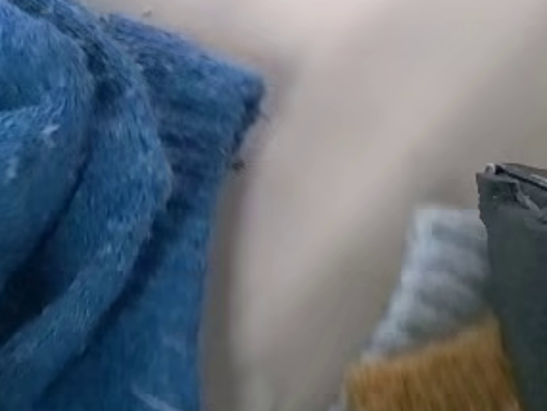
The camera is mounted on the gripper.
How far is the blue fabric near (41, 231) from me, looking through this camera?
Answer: 9.6 centimetres
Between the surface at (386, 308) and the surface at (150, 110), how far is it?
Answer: 4.2 centimetres
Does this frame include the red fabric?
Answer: no
